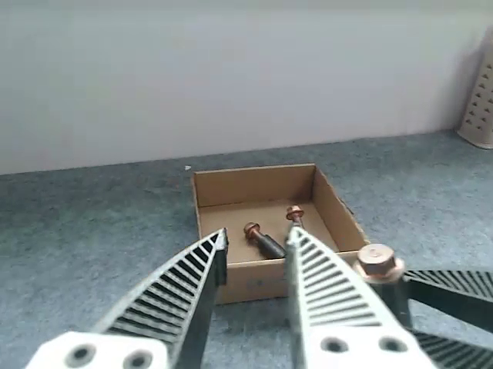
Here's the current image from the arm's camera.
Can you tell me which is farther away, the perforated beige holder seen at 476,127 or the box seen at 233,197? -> the perforated beige holder
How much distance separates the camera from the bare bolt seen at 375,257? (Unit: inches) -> 5.8 in
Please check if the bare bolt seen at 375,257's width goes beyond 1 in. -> no
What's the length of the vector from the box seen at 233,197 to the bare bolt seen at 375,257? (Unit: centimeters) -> 29.3 cm
